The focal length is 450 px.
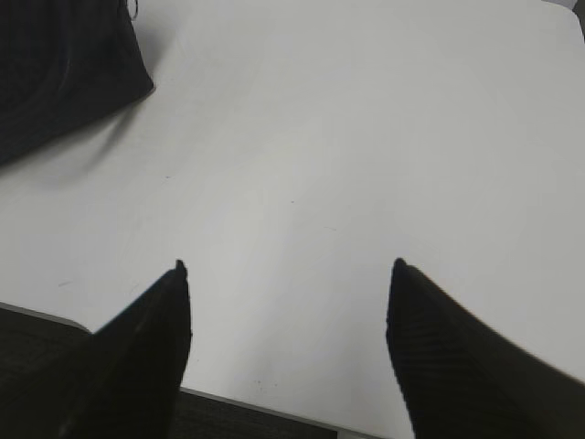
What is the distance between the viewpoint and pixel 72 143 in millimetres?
419

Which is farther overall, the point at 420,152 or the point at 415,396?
the point at 420,152

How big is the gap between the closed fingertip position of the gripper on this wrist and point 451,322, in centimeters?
4.6

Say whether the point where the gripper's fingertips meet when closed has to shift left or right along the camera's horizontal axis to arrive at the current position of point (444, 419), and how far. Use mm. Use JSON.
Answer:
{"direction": "right", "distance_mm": 30}

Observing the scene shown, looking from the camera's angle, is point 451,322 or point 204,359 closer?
point 451,322

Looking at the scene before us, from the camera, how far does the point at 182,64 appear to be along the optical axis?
19.50 inches

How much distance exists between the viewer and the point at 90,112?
41.7 cm

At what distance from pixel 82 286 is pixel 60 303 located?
1.8 centimetres

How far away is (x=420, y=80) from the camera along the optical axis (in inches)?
20.38

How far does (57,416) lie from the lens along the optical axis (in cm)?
6.1

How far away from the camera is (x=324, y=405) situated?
1.024ft

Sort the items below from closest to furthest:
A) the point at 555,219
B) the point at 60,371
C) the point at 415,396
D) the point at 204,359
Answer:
the point at 60,371 → the point at 415,396 → the point at 204,359 → the point at 555,219

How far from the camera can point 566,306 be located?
0.371 metres

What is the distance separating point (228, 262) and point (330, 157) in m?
0.149

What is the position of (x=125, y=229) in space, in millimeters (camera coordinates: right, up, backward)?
(-140, -22, -374)

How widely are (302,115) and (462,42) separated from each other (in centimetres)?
25.1

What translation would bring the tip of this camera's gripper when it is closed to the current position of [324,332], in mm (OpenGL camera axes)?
(24, -73, -220)

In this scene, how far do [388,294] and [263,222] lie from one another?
0.120 meters

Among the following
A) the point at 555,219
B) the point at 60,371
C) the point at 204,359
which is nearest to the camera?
the point at 60,371

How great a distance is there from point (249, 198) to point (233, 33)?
0.784 ft

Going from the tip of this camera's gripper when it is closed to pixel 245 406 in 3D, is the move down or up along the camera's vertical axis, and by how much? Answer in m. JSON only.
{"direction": "down", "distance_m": 0.114}

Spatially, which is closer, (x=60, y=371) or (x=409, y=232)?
(x=60, y=371)

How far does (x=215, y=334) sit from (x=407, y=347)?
0.250 m

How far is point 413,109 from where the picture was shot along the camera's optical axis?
1.606ft

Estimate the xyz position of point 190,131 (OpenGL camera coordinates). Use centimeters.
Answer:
(-10.2, 7.0, -44.1)

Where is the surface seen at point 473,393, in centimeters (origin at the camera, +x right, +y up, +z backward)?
(2.9, -3.1, -7.3)

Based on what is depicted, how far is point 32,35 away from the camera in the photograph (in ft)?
1.037
